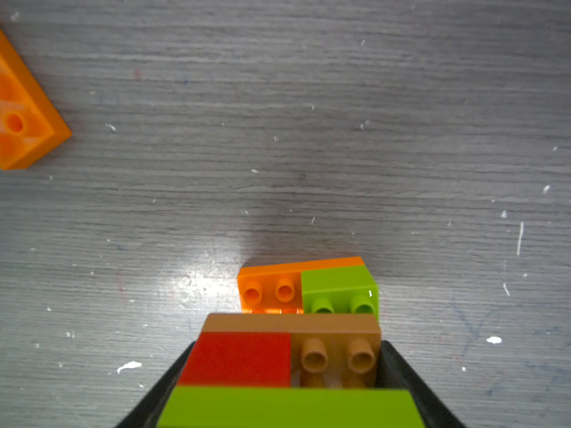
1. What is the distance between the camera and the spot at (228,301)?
Somewhere near 0.132m.
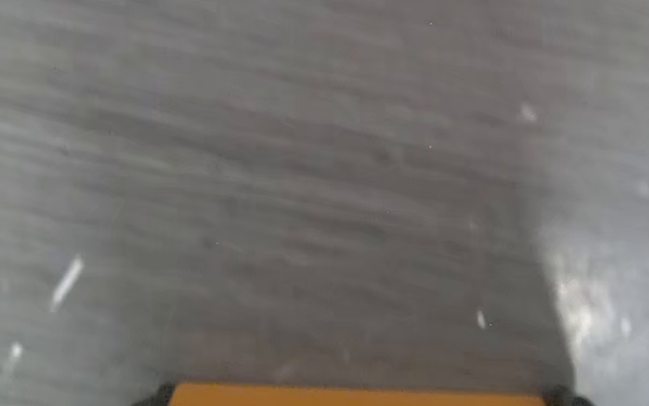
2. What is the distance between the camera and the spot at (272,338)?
Somewhere near 0.094m.
